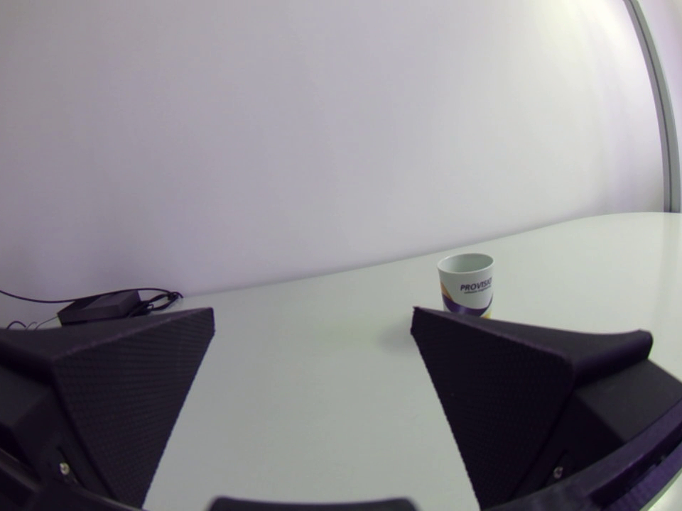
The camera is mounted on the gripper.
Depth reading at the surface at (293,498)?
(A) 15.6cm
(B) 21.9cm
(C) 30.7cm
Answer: B
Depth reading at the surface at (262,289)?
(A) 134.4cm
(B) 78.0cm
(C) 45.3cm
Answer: B
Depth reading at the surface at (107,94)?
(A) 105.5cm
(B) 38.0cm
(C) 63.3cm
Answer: C
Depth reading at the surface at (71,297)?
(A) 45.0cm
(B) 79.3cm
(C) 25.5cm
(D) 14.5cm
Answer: B
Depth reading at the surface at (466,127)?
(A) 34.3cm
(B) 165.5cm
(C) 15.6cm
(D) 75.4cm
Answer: D
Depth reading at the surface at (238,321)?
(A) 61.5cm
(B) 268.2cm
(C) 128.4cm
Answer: A
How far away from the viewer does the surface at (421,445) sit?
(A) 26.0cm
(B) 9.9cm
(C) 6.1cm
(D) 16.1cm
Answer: A
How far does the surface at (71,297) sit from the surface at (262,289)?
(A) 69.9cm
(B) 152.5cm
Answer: A
